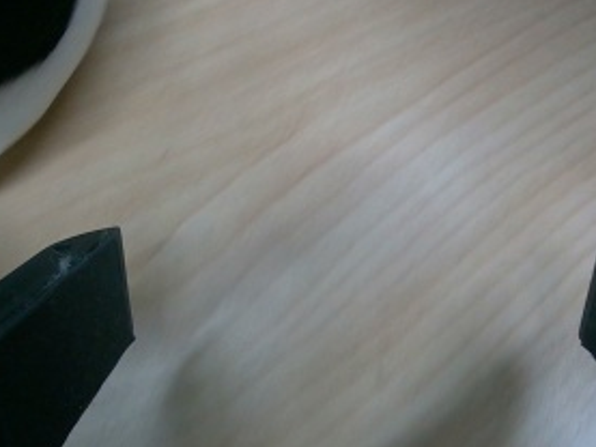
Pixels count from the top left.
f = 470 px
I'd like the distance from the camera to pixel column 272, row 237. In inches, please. Maybe 4.9 inches.
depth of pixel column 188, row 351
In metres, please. It's about 0.112 metres away.
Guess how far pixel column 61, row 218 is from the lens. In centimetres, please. The camera is 13.1 centimetres from pixel column 61, row 218.
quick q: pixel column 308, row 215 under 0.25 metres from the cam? yes
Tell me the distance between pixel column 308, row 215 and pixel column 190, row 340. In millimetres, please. Looks like 45 millimetres.
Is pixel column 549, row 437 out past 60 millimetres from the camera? yes
